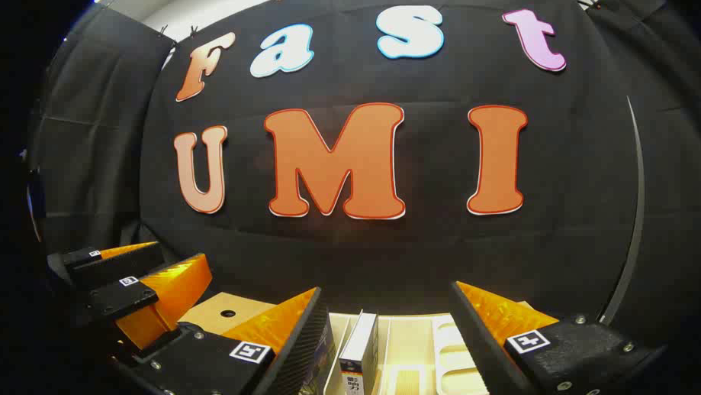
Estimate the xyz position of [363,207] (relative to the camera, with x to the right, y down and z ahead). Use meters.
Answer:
(0.031, 0.027, 0.595)

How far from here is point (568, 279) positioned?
1.701 ft

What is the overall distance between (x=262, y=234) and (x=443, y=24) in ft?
2.769

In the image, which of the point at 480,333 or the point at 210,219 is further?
the point at 210,219

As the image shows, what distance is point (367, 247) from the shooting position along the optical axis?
627 mm

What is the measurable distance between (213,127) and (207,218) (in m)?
0.335

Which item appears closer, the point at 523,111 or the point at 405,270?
the point at 523,111

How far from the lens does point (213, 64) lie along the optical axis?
24.72 inches

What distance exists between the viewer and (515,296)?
58.1 cm

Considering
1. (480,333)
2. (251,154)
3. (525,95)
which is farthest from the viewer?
(251,154)

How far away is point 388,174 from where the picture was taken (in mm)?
560

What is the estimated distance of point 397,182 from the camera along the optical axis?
0.563 meters

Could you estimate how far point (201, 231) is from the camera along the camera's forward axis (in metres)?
0.751

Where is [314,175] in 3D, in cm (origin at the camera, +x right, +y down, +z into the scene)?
(-8.9, -6.1, 60.1)

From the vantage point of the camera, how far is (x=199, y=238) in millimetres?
765

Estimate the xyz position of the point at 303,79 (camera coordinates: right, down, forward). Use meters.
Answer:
(-0.131, -0.349, 0.571)

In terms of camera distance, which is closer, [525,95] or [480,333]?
[480,333]

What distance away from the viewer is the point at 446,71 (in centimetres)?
48.6

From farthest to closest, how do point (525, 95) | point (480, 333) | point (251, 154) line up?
point (251, 154)
point (525, 95)
point (480, 333)

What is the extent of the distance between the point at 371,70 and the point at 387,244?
19.63 inches

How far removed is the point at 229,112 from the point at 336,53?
0.365 meters

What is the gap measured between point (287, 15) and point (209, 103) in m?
0.408

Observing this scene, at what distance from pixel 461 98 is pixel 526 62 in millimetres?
253
